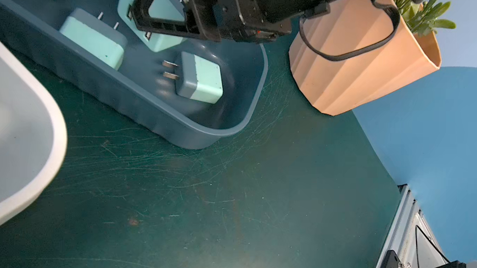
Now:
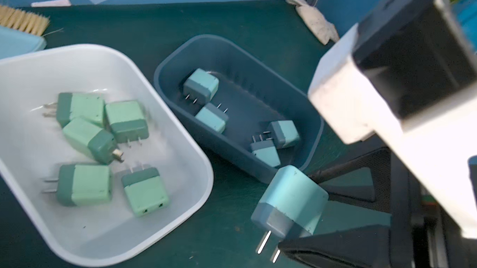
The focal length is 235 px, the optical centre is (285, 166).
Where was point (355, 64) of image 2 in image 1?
moved
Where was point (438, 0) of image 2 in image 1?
moved
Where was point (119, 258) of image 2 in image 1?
out of view
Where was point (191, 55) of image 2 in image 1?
out of view
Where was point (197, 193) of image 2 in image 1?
[31, 167]
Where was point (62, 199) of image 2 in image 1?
out of view
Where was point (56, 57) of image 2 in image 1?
out of view
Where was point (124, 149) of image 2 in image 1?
out of view
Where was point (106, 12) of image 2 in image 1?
out of view
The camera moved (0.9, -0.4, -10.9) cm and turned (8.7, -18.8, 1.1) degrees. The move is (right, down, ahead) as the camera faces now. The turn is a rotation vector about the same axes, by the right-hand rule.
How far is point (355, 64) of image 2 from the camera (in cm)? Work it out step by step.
In image 1: it moved, so can't triangulate
Estimated depth: about 7.0 cm
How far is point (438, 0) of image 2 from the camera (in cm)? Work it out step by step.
In image 1: it moved, so can't triangulate
Estimated depth: about 5.7 cm
